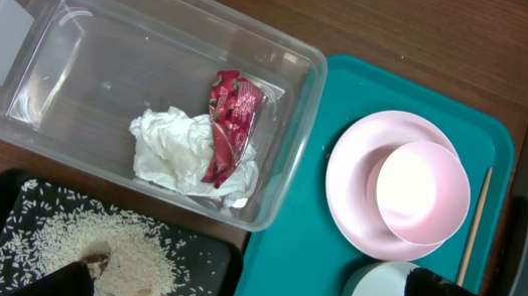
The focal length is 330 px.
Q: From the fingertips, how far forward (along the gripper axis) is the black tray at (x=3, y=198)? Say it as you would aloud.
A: Two hundred thirty millimetres
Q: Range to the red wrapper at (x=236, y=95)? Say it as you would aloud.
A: Three hundred sixty millimetres
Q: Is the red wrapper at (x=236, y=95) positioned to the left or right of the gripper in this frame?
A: Left
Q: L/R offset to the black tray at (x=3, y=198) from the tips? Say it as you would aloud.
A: Left by two hundred sixty-nine millimetres
